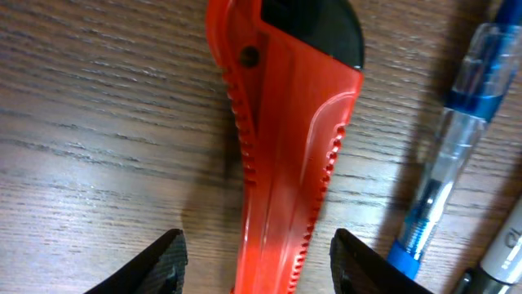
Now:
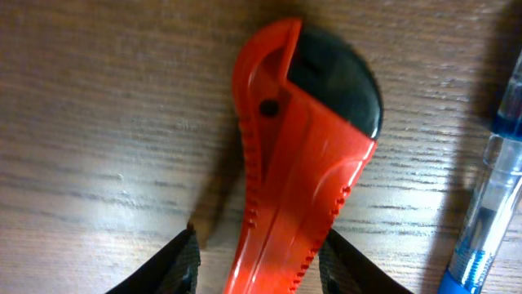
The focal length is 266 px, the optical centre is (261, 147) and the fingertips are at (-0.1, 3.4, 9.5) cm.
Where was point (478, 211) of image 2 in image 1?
[428, 183]
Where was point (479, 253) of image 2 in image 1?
[425, 221]
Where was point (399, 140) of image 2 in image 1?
[365, 109]
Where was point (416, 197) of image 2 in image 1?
[375, 167]
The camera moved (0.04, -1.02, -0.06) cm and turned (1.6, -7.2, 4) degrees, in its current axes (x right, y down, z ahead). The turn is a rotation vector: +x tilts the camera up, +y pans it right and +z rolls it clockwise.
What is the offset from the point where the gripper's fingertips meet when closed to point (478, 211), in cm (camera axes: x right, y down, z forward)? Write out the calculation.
In image 1: (428, 183)
Lens distortion: small
Corrected for the turn = (428, 183) rotated by (-1.6, 7.2, -4) degrees = (482, 180)
Shift in y = 180 - 211 = -31 px
Pixels from centre = 180 - 147 = 33 px
Depth = (focal length * move down - pixels from centre * move ahead) / shift = (266 * (-1.02) - 33 * (-0.06)) / (-31) = (-271.32 - (-1.98)) / (-31) = -269.34 / (-31) = 8.7 cm
Right of the camera = (x - centre x) * depth / focal length = (478 - 261) * 8.7 / 266 = 7.1 cm
Down from the camera = (y - centre y) * depth / focal length = (211 - 147) * 8.7 / 266 = 2.1 cm
From the fingertips = (right, down, depth) - fingertips = (7.1, 2.1, 8.7) - (-0.1, 3.4, 9.5) = (7.2, -1.3, -0.8) cm
Would the fingertips close on that exact spot? no
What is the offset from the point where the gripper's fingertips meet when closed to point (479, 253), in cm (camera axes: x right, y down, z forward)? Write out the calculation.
In image 1: (425, 221)
Lens distortion: small
Corrected for the turn = (425, 221) rotated by (-1.6, 7.2, -4) degrees = (483, 222)
Shift in y = 222 - 253 = -31 px
Pixels from centre = 222 - 147 = 75 px
Depth = (focal length * move down - pixels from centre * move ahead) / shift = (266 * (-1.02) - 75 * (-0.06)) / (-31) = (-271.32 - (-4.5)) / (-31) = -266.82 / (-31) = 8.6 cm
Right of the camera = (x - centre x) * depth / focal length = (479 - 261) * 8.6 / 266 = 7.0 cm
Down from the camera = (y - centre y) * depth / focal length = (253 - 147) * 8.6 / 266 = 3.4 cm
From the fingertips = (right, down, depth) - fingertips = (7.0, 3.4, 8.6) - (-0.1, 3.4, 9.5) = (7.1, 0.0, -0.9) cm
Would the fingertips close on that exact spot? no
